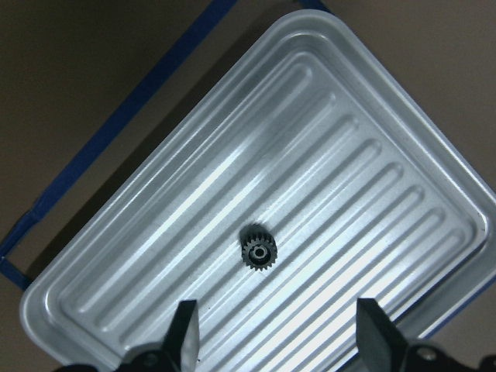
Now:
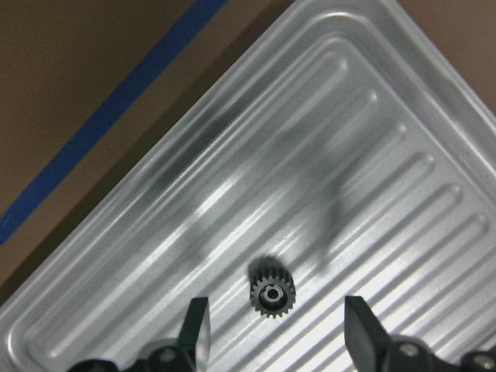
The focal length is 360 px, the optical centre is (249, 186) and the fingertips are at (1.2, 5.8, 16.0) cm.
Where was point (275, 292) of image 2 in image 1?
[261, 251]
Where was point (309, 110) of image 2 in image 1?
[284, 108]
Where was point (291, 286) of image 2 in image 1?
[274, 245]
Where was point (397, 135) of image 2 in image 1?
[352, 126]
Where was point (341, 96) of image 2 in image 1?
[308, 97]
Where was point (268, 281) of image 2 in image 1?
[255, 242]
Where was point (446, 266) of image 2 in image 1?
[392, 226]
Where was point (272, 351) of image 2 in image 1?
[260, 299]
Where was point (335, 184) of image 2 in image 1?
[305, 166]
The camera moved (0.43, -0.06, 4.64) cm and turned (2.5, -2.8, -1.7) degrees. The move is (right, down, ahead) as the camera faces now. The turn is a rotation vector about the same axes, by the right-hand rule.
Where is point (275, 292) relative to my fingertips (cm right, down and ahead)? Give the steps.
Match in image 1: (261, 251)
Lens distortion: small
With the camera's turn undone = (261, 251) rotated by (-2.5, 2.8, 1.7) degrees = (277, 268)
Parallax in y = 268 − 292 = -24 px
Pixels from centre = 268 − 186 = 82 px
Depth = (focal length × move down − pixels from centre × move ahead) ÷ parallax = (360 × (-0.06) − 82 × 4.64) ÷ (-24) = (-21.6 − 380.48) ÷ (-24) = -402.08 ÷ (-24) = 16.8 cm
Right of the camera = (x − centre x) × depth ÷ focal length = (275 − 249) × 16.8 ÷ 360 = 1.2 cm
Down from the camera = (y − centre y) × depth ÷ focal length = (292 − 186) × 16.8 ÷ 360 = 4.9 cm
From the fingertips = (right, down, depth) − fingertips = (1.2, 4.9, 16.8) − (1.2, 5.8, 16.0) = (0.0, -0.9, 0.8) cm
If I closed now, would that point be between the fingertips? maybe
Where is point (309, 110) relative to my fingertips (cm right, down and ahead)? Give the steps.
Match in image 1: (284, 108)
Lens distortion: small
With the camera's turn undone = (284, 108) rotated by (-2.5, 2.8, 1.7) degrees = (304, 125)
Parallax in y = 125 − 110 = 15 px
Pixels from centre = 125 − 186 = -61 px
Depth = (focal length × move down − pixels from centre × move ahead) ÷ parallax = (360 × (-0.06) − (-61) × 4.64) ÷ 15 = (-21.6 − (-283.04)) ÷ 15 = 261.44 ÷ 15 = 17.4 cm
Right of the camera = (x − centre x) × depth ÷ focal length = (309 − 249) × 17.4 ÷ 360 = 2.9 cm
Down from the camera = (y − centre y) × depth ÷ focal length = (110 − 186) × 17.4 ÷ 360 = -3.7 cm
From the fingertips = (right, down, depth) − fingertips = (2.9, -3.7, 17.4) − (1.2, 5.8, 16.0) = (1.7, -9.5, 1.4) cm
If I closed now, would that point be between the fingertips? no
